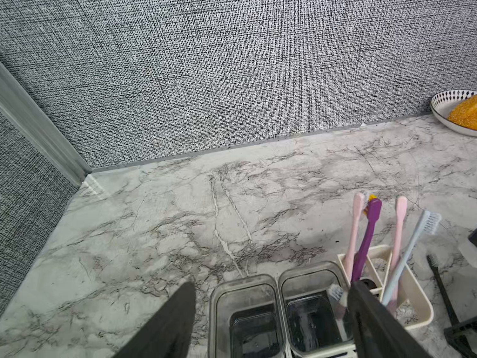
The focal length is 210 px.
Would the gripper still be short of the white holder at (421, 306) after advancing 100 millimeters in the direction it points? Return JSON.
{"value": false}
gripper has to go right for the white holder at (421, 306)? Return JSON.
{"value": true}
